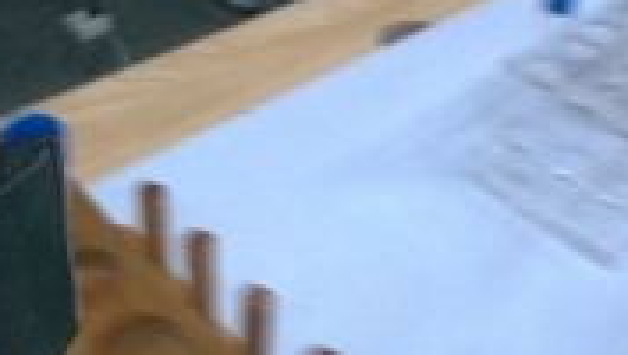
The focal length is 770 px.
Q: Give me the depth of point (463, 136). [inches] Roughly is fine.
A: Around 16 in.
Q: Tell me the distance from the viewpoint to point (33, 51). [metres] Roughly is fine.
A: Estimated at 1.52 m.
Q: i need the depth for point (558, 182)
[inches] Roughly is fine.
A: Approximately 15 in.
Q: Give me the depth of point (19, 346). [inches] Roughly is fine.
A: 3 in, roughly.
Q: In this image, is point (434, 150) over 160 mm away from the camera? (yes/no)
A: Yes
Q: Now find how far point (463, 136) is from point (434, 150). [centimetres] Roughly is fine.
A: 2 cm
